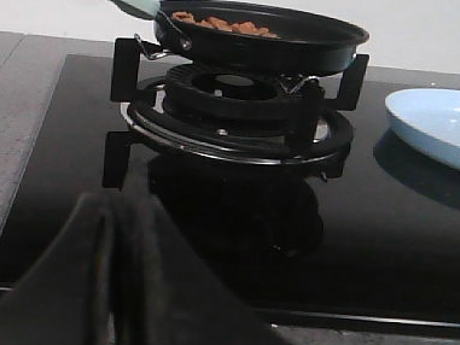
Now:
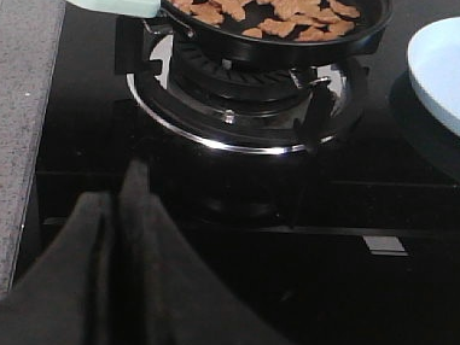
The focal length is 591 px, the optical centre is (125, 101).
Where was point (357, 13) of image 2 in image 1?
hidden
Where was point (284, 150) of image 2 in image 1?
[277, 161]
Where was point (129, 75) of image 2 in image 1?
[124, 104]
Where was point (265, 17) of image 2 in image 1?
hidden
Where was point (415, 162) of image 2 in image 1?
[406, 181]
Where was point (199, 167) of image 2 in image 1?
[195, 170]
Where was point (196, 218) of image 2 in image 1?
[193, 202]
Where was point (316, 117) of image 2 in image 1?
[307, 124]
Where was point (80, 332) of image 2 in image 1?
on the gripper
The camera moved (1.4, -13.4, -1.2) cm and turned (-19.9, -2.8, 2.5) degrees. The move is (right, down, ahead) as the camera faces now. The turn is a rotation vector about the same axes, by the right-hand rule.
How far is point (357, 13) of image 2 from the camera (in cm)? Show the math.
Match in image 1: hidden, so can't triangulate
Estimated depth ~ 42.4 cm
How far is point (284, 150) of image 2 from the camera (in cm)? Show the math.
Match in image 1: (277, 161)
Lens distortion: small
Corrected for the turn = (277, 161) rotated by (19.9, 2.8, -2.5) degrees = (311, -56)
Disparity in y = -56 - 150 = -206 px
Pixels from centre = -56 - 101 = -157 px
Depth = (focal length * move down - pixels from centre * move ahead) / disparity = (591 * (-13.4) - (-157) * (-1.2)) / (-206) = (-7919.4 - 188.4) / (-206) = -8107.8 / (-206) = 39.4 cm
